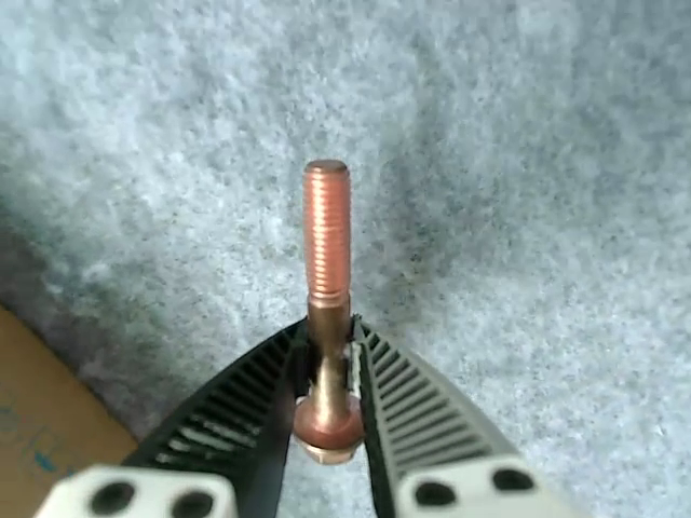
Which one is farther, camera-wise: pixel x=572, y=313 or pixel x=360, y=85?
Pixel x=572, y=313, it's more distant.
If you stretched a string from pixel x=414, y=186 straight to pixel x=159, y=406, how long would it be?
Around 0.103 metres, point to point.
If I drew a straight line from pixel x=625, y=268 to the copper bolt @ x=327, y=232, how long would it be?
About 0.083 metres, straight-line.
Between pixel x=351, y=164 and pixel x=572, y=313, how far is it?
roughly 0.074 metres
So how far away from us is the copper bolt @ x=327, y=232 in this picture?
About 0.101 metres.
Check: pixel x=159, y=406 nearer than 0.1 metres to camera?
no
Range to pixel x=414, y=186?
Roughly 0.121 metres.
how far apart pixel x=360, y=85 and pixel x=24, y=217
I get 0.092 metres.
